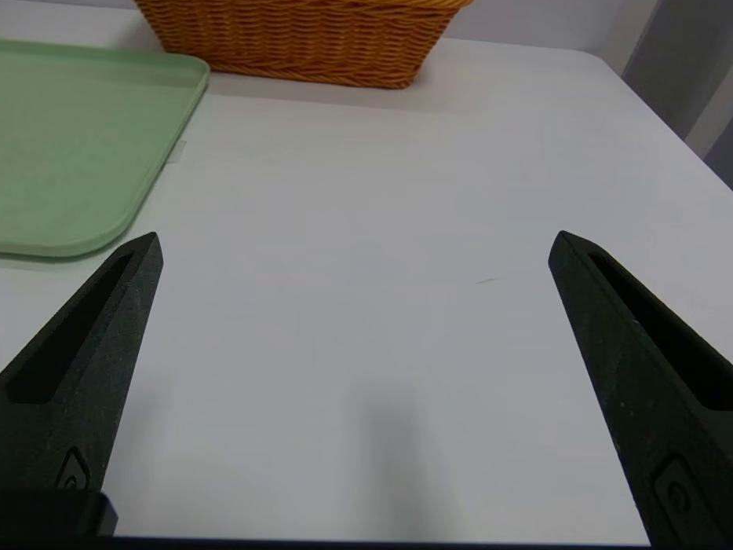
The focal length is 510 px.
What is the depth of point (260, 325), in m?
0.244
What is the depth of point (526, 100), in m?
0.465
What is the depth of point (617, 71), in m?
0.599
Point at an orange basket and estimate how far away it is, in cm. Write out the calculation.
Location: (346, 34)
Edges: (158, 36), (439, 36)
Apparent size = 439 − 158 = 281 px
Real size ≈ 23.8 cm
Depth = focal length × real size / apparent size = 510 × 23.8 / 281 = 43.2 cm
